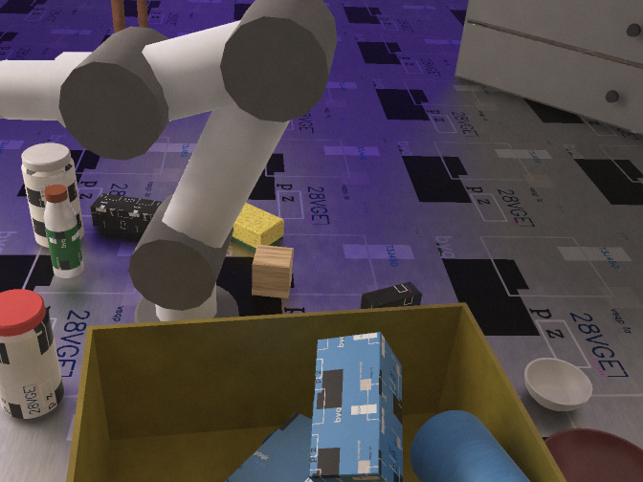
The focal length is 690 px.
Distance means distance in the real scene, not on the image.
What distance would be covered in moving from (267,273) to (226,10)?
1.468 metres

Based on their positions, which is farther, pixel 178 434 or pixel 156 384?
pixel 178 434

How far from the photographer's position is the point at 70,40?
1.877 meters

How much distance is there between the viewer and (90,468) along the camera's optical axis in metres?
0.622

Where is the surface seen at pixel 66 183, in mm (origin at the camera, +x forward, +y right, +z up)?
(1017, -383, 87)

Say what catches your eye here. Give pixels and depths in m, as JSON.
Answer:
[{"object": "sponge", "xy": [257, 228], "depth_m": 1.090}, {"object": "bottle", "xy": [62, 233], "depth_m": 0.969}, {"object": "bowl", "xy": [557, 383], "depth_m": 0.900}, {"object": "block", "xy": [272, 271], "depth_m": 0.984}]

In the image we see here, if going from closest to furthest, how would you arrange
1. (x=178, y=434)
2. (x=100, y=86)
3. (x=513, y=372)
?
(x=100, y=86)
(x=178, y=434)
(x=513, y=372)

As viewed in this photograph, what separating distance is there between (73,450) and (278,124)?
1.240 feet

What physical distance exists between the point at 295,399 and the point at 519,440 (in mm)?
258

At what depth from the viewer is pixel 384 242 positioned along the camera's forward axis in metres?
1.152

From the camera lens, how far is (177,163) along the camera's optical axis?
1.332 metres

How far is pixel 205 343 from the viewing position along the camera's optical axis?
28.20 inches

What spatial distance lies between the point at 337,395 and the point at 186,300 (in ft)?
0.990

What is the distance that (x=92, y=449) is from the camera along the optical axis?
639 millimetres

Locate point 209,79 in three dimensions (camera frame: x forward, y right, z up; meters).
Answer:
(0.684, -0.113, 0.161)

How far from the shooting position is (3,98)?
2.364 ft

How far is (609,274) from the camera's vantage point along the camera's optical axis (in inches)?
44.11
